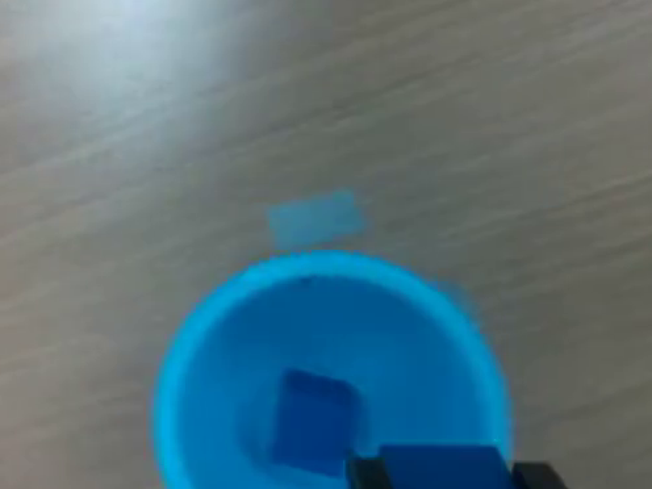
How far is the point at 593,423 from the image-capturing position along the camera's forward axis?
30.6 centimetres

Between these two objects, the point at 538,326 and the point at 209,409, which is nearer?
the point at 209,409

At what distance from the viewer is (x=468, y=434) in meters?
0.243

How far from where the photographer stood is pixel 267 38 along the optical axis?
290 mm

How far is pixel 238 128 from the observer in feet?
0.962

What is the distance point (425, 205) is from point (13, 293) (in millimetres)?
157

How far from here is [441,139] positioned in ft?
0.964

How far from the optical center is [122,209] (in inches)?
11.66

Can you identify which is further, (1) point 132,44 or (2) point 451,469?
(1) point 132,44

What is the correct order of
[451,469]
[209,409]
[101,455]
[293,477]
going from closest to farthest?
[451,469], [209,409], [293,477], [101,455]

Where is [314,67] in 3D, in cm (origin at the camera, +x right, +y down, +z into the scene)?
(-0.4, -6.4, 29.1)

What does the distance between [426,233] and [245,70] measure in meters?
0.089

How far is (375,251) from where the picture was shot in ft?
0.979

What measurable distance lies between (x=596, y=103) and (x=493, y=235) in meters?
0.059

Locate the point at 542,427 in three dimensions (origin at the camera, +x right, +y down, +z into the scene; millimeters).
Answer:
(80, 68, 306)

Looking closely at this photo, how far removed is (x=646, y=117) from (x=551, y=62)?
39mm

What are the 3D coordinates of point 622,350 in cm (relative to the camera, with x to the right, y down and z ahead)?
(10.8, 3.9, 30.3)

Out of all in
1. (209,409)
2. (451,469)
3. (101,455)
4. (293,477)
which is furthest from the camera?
(101,455)

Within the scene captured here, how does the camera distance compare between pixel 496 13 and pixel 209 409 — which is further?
pixel 496 13

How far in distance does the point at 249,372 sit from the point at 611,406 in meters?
0.134

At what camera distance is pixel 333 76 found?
11.47 inches

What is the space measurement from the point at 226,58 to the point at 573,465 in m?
0.198

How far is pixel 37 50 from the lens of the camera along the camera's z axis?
11.40 inches
